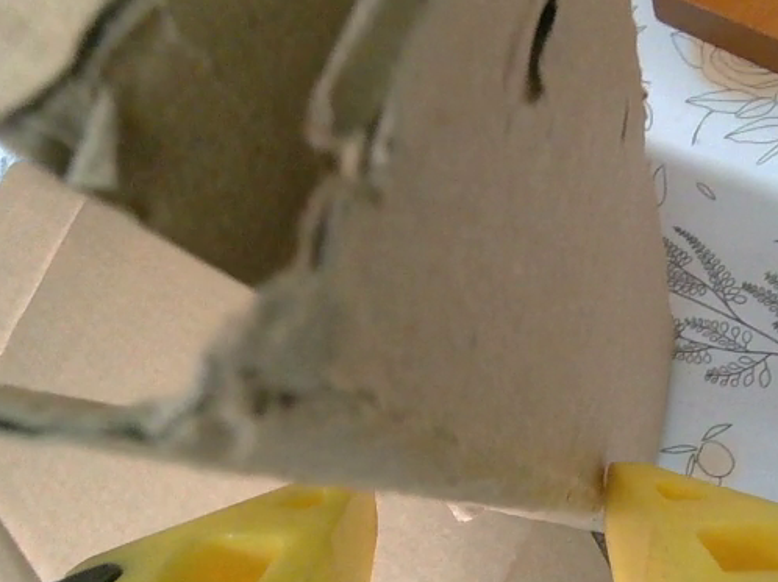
- remaining stroke from fingertips to the cardboard at (97, 309) (mm): 173
- the cardboard at (97, 309) offset from gripper (L/R) (mm): 176 to the left
